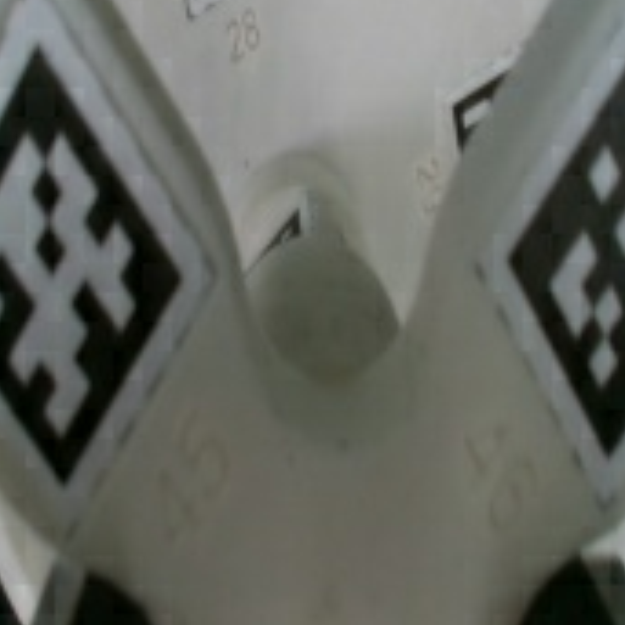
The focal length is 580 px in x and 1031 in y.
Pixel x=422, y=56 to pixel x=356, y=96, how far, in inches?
approx. 0.8in
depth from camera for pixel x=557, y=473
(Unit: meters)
approx. 0.063m
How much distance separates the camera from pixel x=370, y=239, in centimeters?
approx. 17.2cm
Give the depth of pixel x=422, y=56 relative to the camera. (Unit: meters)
approx. 0.163m
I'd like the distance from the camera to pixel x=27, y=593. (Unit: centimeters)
approx. 17.3cm
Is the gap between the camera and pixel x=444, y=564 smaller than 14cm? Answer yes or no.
yes
